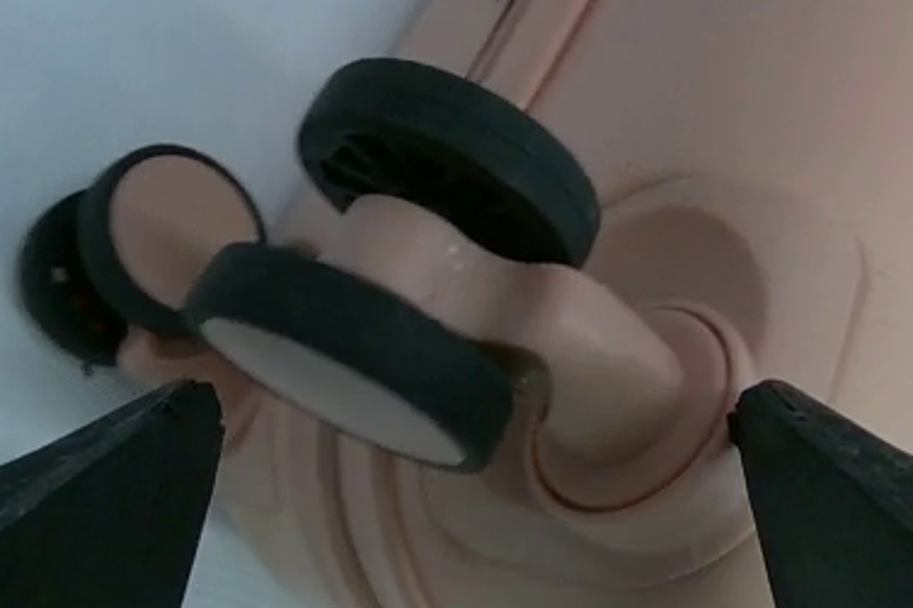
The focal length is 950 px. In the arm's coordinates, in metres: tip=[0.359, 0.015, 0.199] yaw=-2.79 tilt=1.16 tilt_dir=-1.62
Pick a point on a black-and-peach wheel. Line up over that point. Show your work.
Black-and-peach wheel: at (366, 347)
Going straight down, the gripper lands at: (475, 390)
Offset right in the image ≈ -0.020 m
Offset up in the image ≈ 0.006 m
Image right, in the arm's axes = (cos(yaw), sin(yaw)) = (cos(-2.79), sin(-2.79)) = (-0.939, -0.344)
Image up, in the arm's axes = (-sin(yaw), cos(yaw)) = (0.344, -0.939)
Move = offset right * image right + offset up * image up = -0.020 * (-0.939, -0.344) + 0.006 * (0.344, -0.939) = (0.021, 0.001) m
Goal = tip + move = (0.359, 0.015) + (0.021, 0.001) = (0.380, 0.016) m
Distance to move = sqrt(0.021^2 + 0.001^2) = 0.021 m
Lined up before moving (within 0.02 m)? 0.021 >= 0.02, so no
